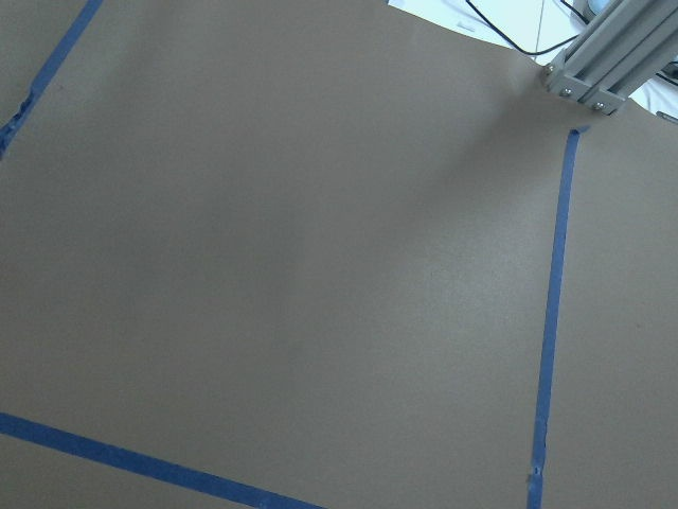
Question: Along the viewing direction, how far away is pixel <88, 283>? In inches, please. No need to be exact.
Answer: ~12 inches

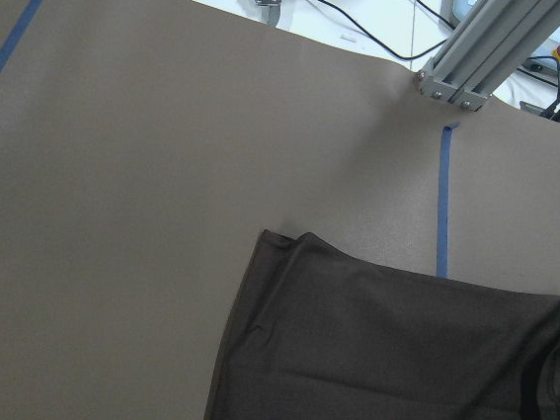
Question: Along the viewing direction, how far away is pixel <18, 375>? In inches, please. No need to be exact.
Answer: ~11 inches

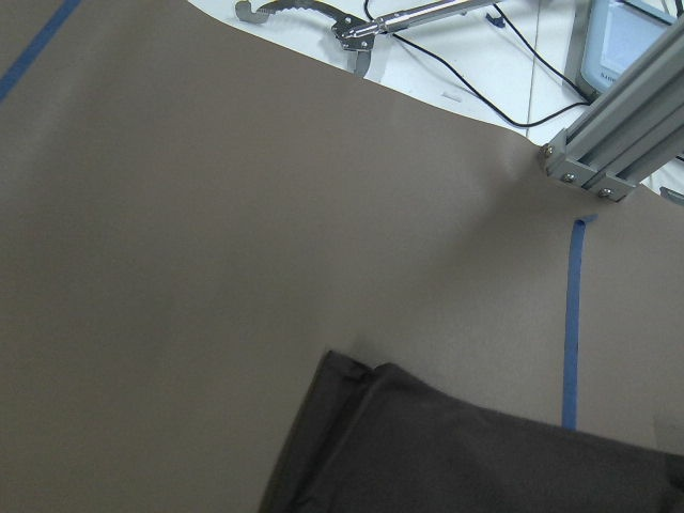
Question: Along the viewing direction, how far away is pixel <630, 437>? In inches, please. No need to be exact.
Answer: ~12 inches

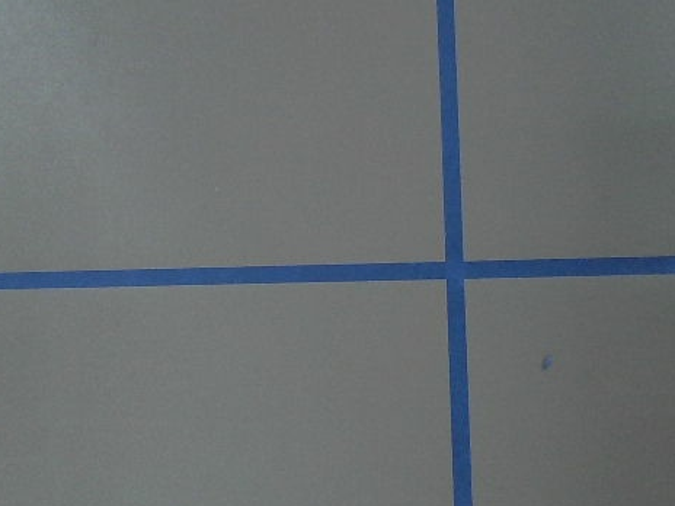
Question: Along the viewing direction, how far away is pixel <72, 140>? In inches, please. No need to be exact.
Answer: ~16 inches

